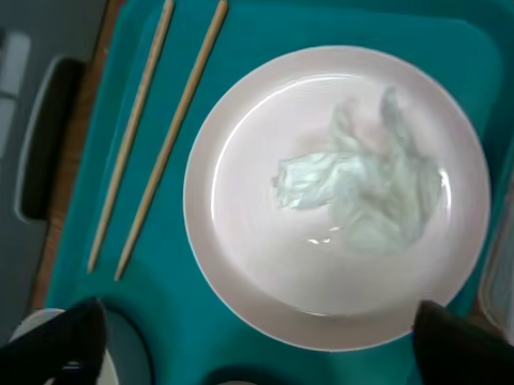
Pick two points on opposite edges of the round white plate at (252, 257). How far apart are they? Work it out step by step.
Physical span: about 18.9 cm
Edges: (214, 291), (456, 103)
Span in the image = sqrt((456 - 214)^2 + (291 - 103)^2) = 306 px
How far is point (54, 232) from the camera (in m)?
0.328
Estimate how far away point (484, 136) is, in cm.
19.7
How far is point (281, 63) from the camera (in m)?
0.227
